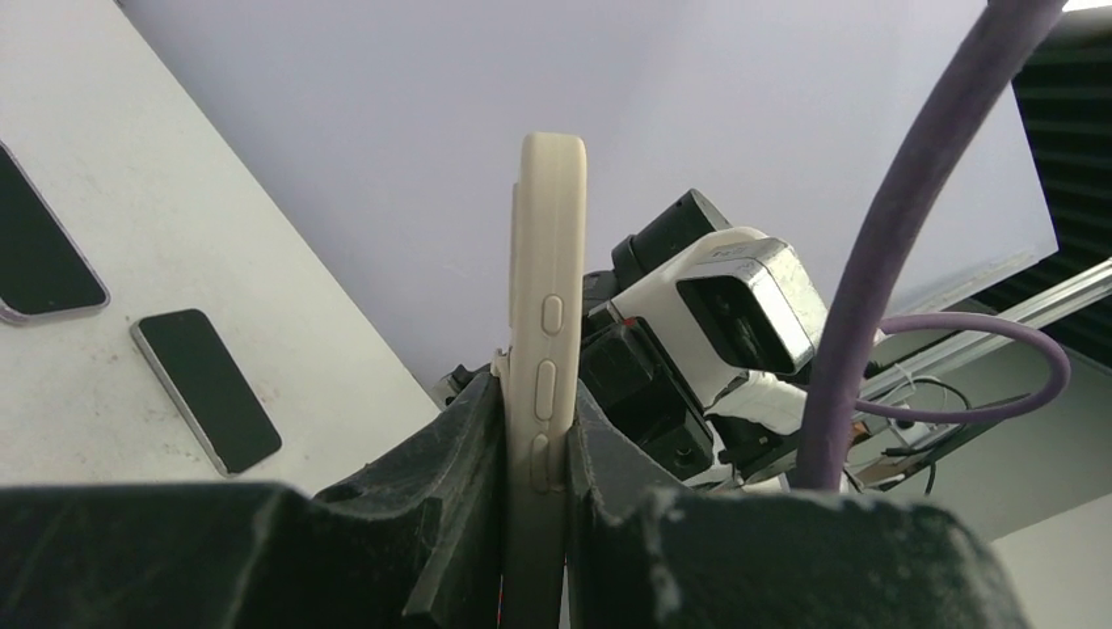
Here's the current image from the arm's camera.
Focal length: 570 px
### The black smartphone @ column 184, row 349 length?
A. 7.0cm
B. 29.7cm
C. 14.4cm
C

